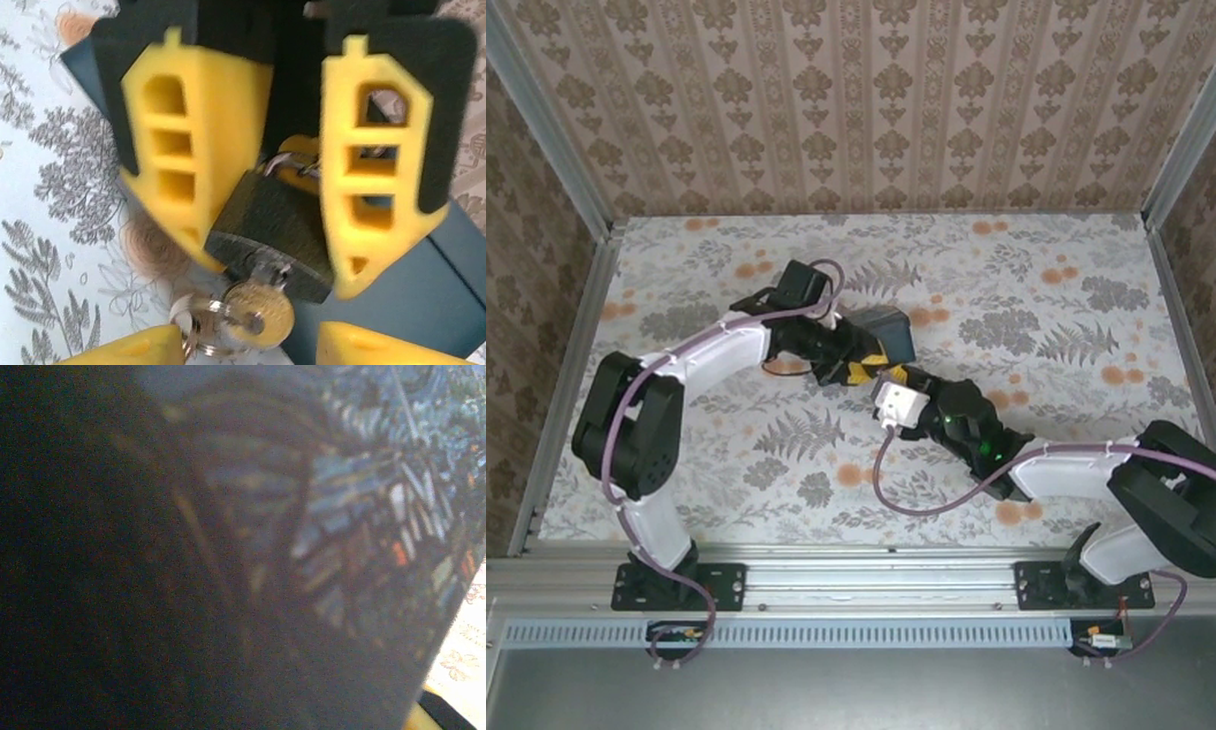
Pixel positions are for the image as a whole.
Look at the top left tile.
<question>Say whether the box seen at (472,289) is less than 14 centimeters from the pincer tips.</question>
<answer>Yes.</answer>
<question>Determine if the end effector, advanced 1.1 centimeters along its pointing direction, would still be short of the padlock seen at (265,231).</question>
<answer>Yes.</answer>
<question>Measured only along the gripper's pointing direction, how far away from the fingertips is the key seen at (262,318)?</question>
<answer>0.7 centimeters from the fingertips.</answer>
